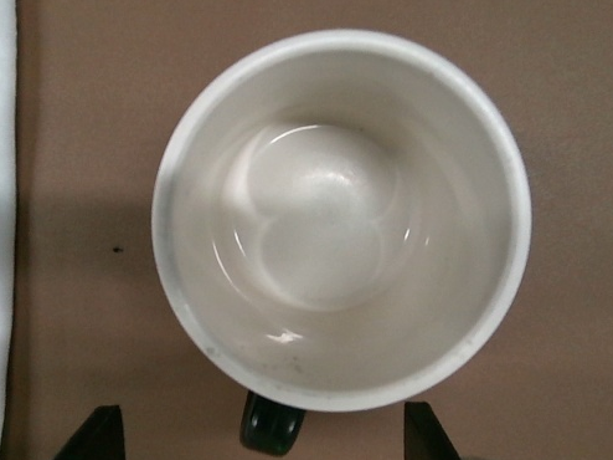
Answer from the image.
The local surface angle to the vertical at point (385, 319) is 3 deg.
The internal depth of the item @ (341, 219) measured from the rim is 8.6 cm.
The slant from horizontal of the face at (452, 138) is 87 deg.
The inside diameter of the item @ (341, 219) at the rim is 8.8 cm.
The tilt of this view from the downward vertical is 4 deg.
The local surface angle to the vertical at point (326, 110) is 6 deg.
